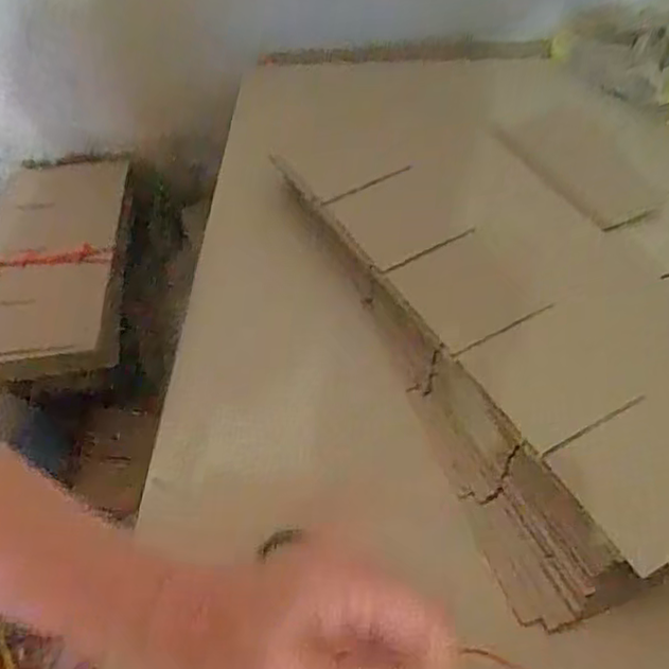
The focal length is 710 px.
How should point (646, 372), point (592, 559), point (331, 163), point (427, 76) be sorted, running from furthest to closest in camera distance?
point (331, 163) → point (427, 76) → point (646, 372) → point (592, 559)

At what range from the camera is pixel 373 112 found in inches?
35.51

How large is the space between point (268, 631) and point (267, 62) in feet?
2.259

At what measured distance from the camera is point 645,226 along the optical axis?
673 millimetres

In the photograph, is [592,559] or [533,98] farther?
[533,98]

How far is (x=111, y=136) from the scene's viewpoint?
0.936m

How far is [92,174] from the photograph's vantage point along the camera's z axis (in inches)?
39.10

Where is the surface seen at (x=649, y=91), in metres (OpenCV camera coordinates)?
(0.375, -0.289, 0.838)

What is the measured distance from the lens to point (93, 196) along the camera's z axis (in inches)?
40.19

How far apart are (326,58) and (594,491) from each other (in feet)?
1.831

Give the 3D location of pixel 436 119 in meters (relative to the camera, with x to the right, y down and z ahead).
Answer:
(0.129, -0.272, 0.896)

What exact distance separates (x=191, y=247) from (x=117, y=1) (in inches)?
13.48

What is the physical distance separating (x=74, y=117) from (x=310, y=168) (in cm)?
33.8

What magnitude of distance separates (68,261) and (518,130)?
59.8cm

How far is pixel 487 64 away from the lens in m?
0.822

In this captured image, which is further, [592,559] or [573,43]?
[573,43]

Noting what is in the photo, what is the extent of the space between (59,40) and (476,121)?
49.6 centimetres

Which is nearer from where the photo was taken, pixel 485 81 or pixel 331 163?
pixel 485 81

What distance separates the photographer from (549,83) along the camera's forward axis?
85.9 cm

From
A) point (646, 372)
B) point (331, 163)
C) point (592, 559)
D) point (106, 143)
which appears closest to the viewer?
point (592, 559)

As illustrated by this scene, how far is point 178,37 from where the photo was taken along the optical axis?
769 millimetres

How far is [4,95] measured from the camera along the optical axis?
894 mm

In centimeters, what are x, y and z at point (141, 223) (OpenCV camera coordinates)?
(-25.3, -14.6, 94.5)
